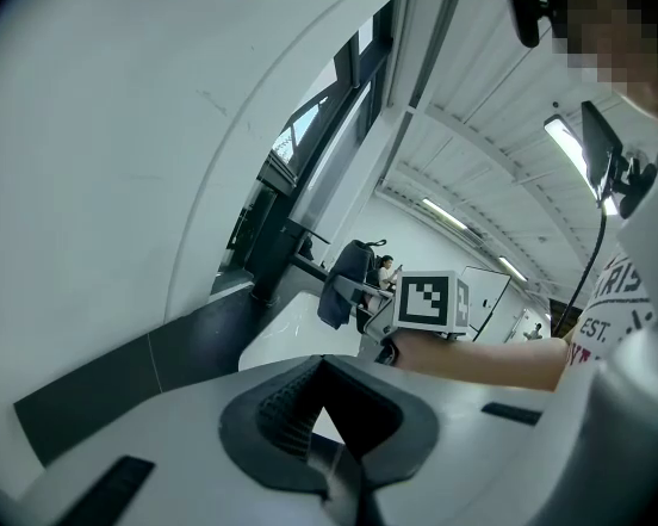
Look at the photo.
[request] Which is nearer to us in this shot, the hanging cloth located at column 337, row 297 or the sink located at column 289, row 332? Reply in plain English.
[reply] The hanging cloth is nearer the lens.
[request] please estimate depth for the spot at pixel column 457, row 177
Reply in plain English.
[reply] The depth is 2709 mm.
[request] In terms of depth, which comes first from the camera: the spot at pixel column 185, row 357 or the spot at pixel column 340, row 334? Reply in plain English.
[reply] Closer: the spot at pixel column 185, row 357
[request] So how far away from us is the spot at pixel column 269, row 156 in this picture? Reply in plain English.
[reply] 672 mm, roughly.
